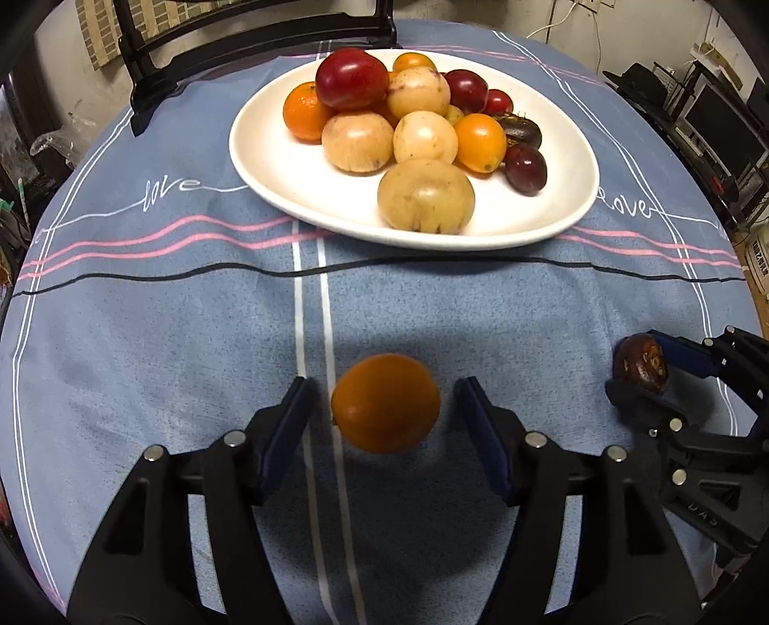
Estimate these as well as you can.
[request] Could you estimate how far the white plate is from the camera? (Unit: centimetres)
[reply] approx. 15.9 centimeters
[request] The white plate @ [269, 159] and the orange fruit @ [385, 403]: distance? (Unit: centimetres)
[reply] approx. 15.7 centimeters
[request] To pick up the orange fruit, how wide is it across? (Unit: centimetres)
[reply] approx. 3.9 centimeters
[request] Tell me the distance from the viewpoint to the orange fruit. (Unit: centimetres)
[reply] approx. 9.4 centimeters
